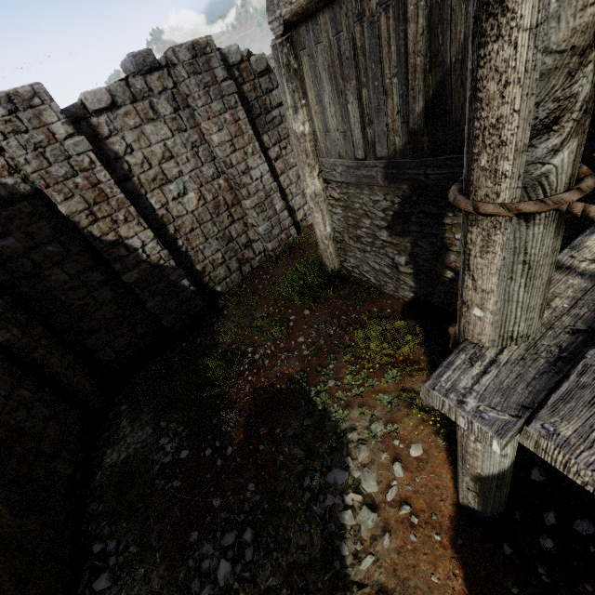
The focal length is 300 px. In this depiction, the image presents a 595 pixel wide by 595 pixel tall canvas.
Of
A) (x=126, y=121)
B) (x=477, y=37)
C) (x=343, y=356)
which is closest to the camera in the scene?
(x=477, y=37)

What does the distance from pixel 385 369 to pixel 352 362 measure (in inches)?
25.2

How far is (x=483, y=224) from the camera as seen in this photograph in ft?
4.35

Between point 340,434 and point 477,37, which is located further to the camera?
point 340,434

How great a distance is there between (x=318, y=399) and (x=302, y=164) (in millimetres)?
4643

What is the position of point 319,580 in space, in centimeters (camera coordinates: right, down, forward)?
(24, 315, 331)

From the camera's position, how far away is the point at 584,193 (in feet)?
3.70

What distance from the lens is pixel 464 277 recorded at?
5.25 feet

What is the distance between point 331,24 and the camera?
164 inches

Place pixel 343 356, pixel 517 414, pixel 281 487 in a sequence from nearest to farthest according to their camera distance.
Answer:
pixel 517 414 → pixel 281 487 → pixel 343 356

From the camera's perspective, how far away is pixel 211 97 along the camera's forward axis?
26.6ft

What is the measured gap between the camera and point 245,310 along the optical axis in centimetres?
833

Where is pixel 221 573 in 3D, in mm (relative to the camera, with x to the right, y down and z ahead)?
(-942, 3426, 3697)

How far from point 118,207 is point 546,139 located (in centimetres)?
828

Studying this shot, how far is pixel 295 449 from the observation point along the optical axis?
15.2ft

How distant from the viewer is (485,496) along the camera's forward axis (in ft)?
9.18

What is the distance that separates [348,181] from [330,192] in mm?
847

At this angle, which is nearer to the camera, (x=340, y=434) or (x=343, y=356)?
(x=340, y=434)

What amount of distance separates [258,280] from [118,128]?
17.5 feet

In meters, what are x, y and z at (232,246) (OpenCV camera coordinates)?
(-2.16, -1.70, 9.95)

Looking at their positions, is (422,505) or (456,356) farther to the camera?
(422,505)

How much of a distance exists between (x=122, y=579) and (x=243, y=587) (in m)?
1.90

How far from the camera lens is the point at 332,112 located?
5066 millimetres
